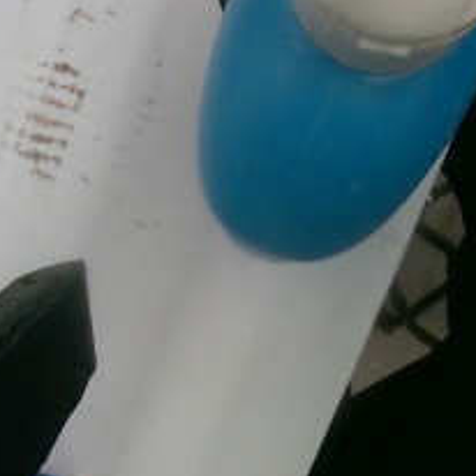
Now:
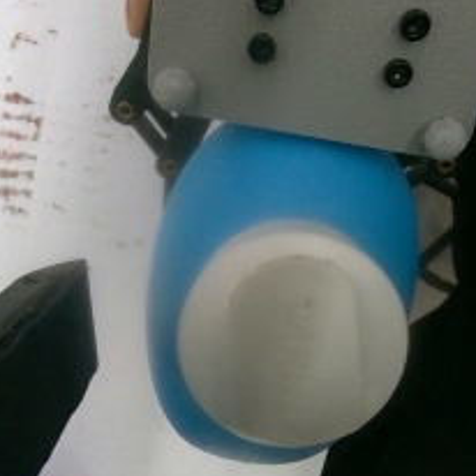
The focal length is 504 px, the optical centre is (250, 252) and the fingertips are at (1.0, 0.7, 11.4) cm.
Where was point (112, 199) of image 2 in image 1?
[139, 179]
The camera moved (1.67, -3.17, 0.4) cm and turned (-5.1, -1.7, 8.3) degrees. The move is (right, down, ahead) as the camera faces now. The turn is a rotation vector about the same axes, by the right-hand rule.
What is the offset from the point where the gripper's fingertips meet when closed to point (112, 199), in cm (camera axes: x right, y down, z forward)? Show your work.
In image 1: (139, 179)
Lens distortion: small
Without the rotation = (139, 179) rotated by (5.1, 1.7, -8.3) degrees = (140, 149)
Parallax in y = 149 - 199 = -50 px
Pixels from centre = 149 - 252 = -103 px
Depth = (focal length * move down - pixels from centre * move ahead) / parallax = (504 * (-3.17) - (-103) * 0.4) / (-50) = (-1597.68 - (-41.2)) / (-50) = -1556.48 / (-50) = 31.1 cm
Right of the camera = (x - centre x) * depth / focal length = (112 - 250) * 31.1 / 504 = -8.5 cm
Down from the camera = (y - centre y) * depth / focal length = (199 - 252) * 31.1 / 504 = -3.3 cm
Offset = (right, down, depth) - fingertips = (-8.5, -3.3, 31.1) - (1.0, 0.7, 11.4) = (-9.5, -4.0, 19.7) cm
Between the fingers? no
